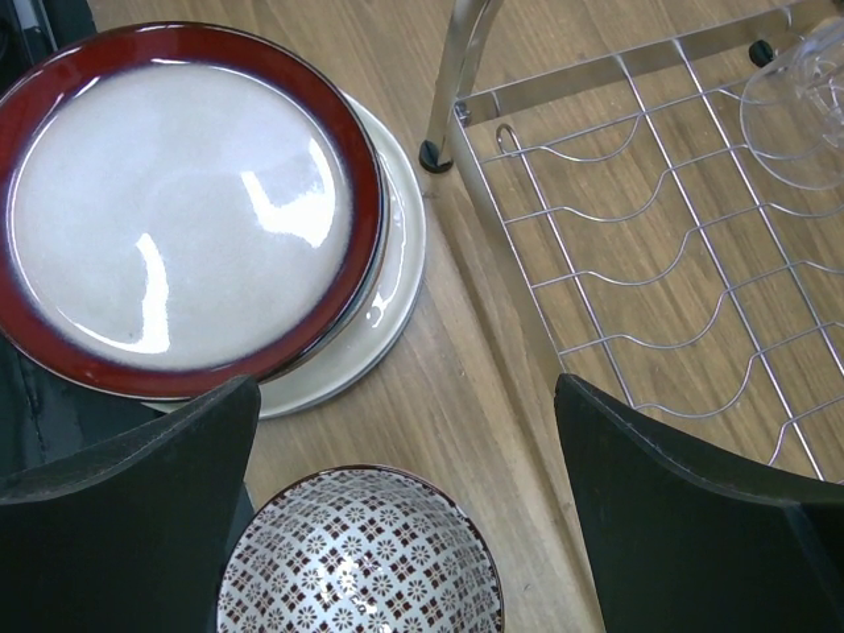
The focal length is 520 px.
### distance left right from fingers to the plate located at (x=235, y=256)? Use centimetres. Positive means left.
9.1

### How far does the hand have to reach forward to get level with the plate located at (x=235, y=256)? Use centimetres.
11.6

